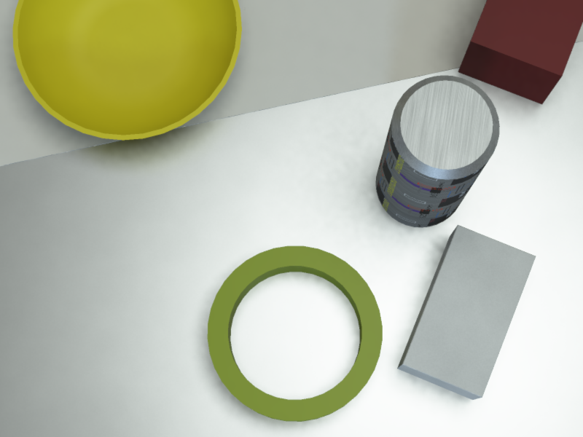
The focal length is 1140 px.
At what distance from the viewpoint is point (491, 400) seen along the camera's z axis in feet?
2.174

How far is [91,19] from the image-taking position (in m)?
0.705

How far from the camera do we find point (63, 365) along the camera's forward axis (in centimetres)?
66.9

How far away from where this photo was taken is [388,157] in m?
0.592

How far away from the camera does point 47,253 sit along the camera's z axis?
68.2 centimetres

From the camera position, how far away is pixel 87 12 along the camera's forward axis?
0.706 meters

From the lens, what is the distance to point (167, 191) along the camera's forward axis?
2.260 feet

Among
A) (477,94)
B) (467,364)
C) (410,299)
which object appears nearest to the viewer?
(477,94)

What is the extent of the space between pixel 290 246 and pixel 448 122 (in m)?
0.141

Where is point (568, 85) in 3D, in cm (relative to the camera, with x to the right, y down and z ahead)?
(16.9, -8.1, 69.9)

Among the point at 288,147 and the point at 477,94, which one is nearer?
the point at 477,94

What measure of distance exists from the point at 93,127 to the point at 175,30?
0.084 m

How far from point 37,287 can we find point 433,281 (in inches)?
9.20

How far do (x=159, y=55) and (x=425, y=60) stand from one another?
0.163m

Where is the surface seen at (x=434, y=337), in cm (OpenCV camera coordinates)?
(7.9, 6.6, 63.3)

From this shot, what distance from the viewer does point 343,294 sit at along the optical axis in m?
0.676

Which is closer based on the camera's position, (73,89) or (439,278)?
(439,278)
